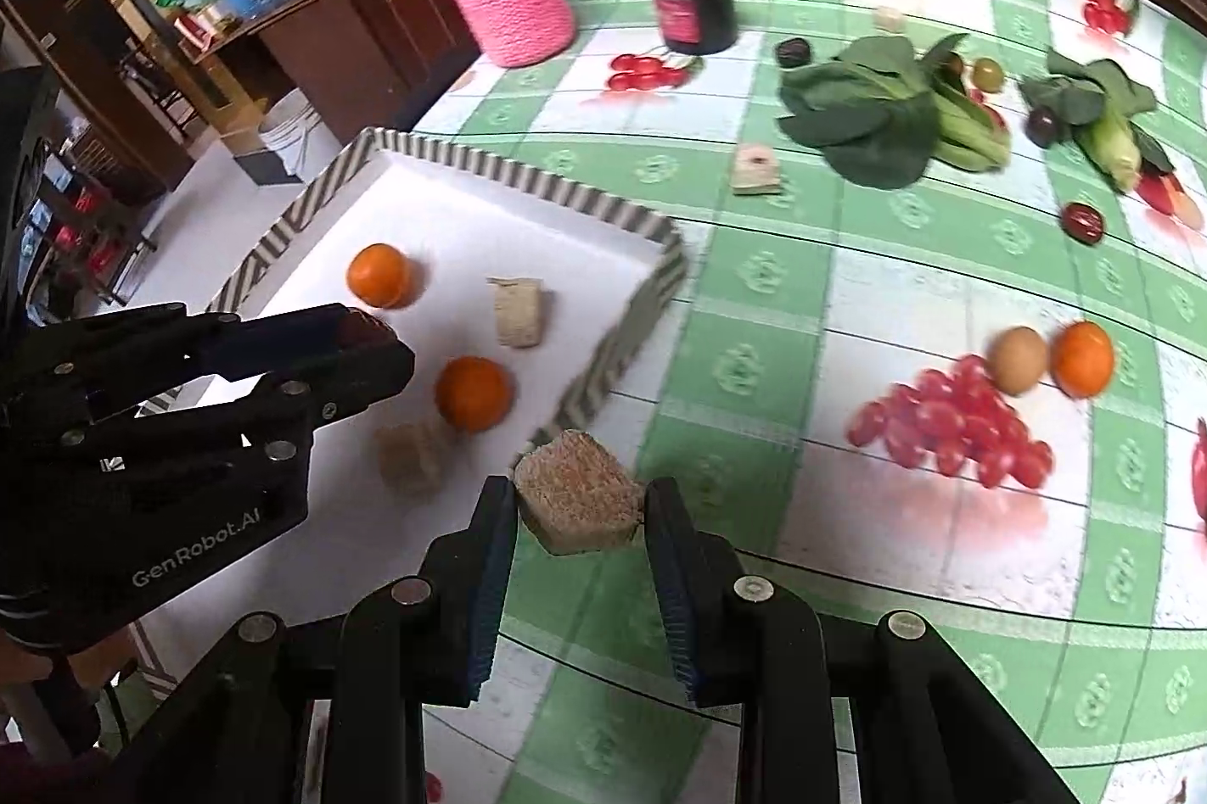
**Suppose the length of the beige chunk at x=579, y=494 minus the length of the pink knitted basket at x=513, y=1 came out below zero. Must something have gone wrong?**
no

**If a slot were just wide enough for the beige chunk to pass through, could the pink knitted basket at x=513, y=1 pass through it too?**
no

